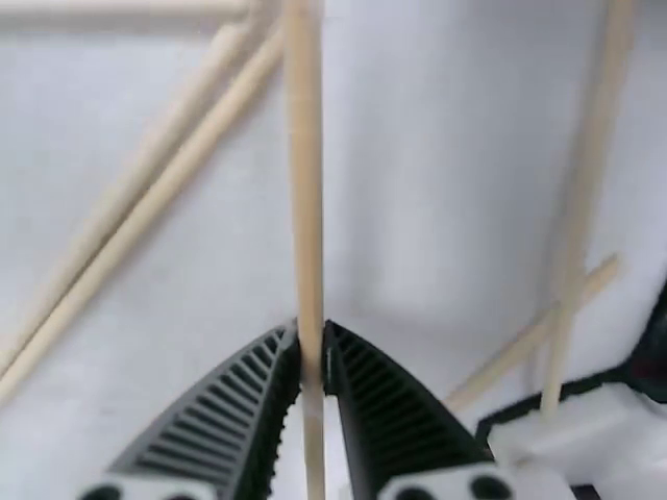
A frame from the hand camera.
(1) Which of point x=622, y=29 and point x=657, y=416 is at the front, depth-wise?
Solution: Point x=622, y=29.
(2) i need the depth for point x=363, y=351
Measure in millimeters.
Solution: 120mm.
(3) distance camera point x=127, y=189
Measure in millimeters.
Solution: 116mm.
